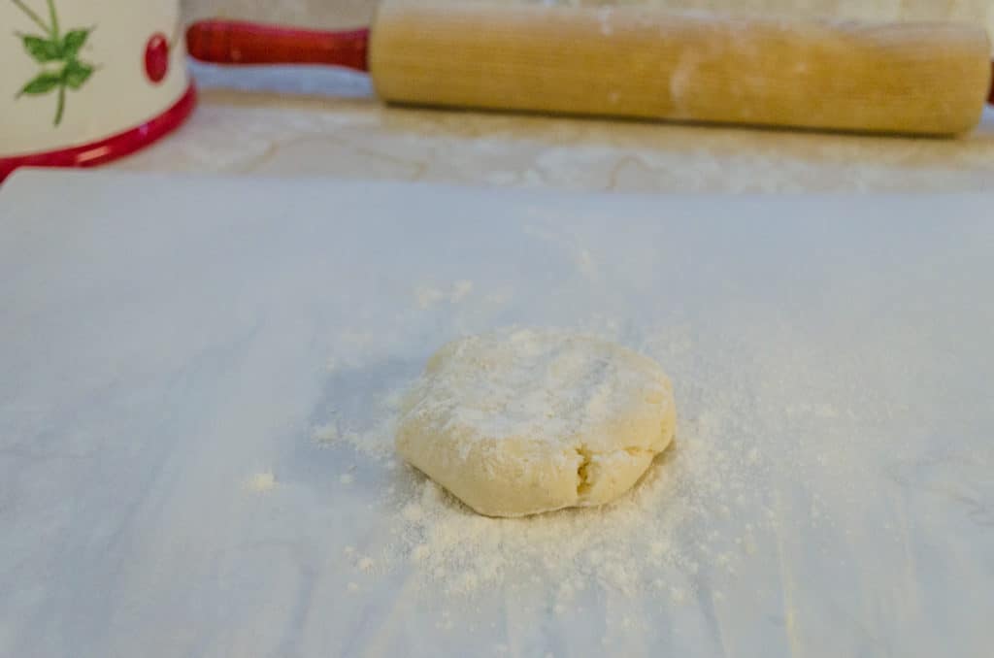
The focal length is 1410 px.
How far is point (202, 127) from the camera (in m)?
0.704
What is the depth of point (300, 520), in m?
0.437
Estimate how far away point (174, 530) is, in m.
0.432
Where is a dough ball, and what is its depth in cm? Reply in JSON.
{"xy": [536, 419], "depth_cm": 44.8}
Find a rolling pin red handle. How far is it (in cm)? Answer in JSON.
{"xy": [276, 45], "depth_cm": 72.8}
